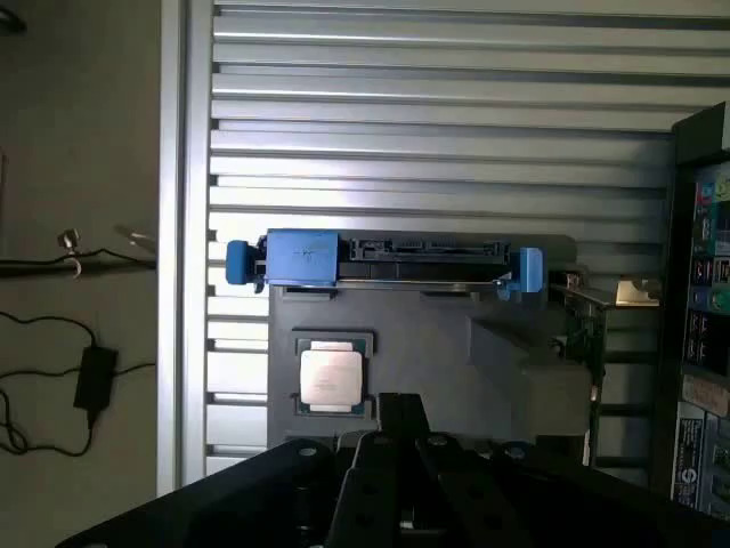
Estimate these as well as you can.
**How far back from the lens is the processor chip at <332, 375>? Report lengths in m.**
0.307 metres, roughly.

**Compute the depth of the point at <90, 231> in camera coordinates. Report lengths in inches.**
Looks like 47.2 inches.

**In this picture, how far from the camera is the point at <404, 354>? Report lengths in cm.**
Close to 31.8 centimetres.

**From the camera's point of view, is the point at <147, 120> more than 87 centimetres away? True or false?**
true

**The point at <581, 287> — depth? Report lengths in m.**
The camera is 0.254 metres from the point at <581, 287>.

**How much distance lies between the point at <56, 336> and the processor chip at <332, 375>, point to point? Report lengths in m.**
They're about 1.210 metres apart.

